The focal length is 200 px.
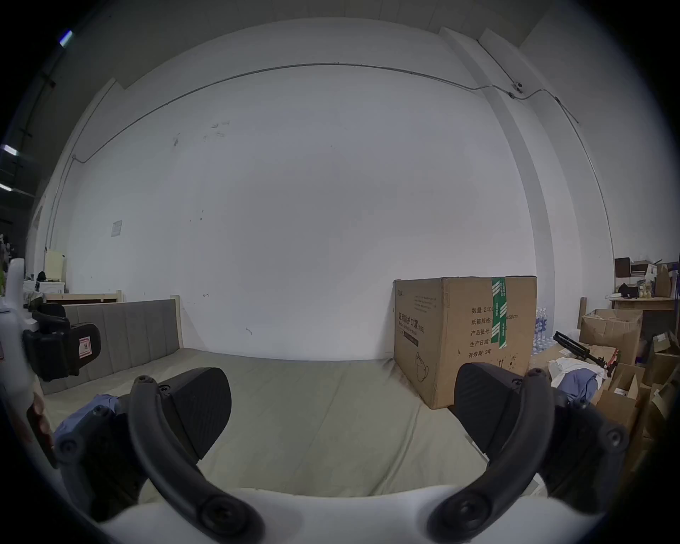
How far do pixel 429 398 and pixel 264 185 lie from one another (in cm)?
150.9

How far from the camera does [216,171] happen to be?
124.1 centimetres

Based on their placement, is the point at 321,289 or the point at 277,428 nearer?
the point at 277,428

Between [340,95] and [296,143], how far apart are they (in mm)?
663

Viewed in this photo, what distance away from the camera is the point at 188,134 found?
124.9cm

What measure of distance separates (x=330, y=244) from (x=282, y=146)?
84.4 centimetres

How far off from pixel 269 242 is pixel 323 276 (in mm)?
409

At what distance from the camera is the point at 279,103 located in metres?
1.293

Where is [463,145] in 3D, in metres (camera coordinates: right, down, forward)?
(1.049, -1.083, 1.280)

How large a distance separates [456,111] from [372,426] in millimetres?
2408

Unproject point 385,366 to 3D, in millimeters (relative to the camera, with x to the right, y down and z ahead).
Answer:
(260, 532, 1040)

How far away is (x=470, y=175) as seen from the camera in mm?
1265

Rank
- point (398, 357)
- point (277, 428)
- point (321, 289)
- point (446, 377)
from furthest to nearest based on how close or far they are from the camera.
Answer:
point (321, 289), point (398, 357), point (446, 377), point (277, 428)

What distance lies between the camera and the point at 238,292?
1194mm

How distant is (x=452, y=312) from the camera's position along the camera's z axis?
60.2 centimetres

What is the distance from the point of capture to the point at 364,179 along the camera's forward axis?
1251 mm

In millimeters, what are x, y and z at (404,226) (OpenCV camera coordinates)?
(421, -294, 1237)

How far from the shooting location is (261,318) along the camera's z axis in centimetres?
118.7

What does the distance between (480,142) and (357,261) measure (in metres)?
1.616

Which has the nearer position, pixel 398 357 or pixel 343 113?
pixel 398 357

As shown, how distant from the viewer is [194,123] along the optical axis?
4.131 feet

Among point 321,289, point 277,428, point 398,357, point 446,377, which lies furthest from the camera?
point 321,289

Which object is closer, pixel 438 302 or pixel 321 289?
pixel 438 302
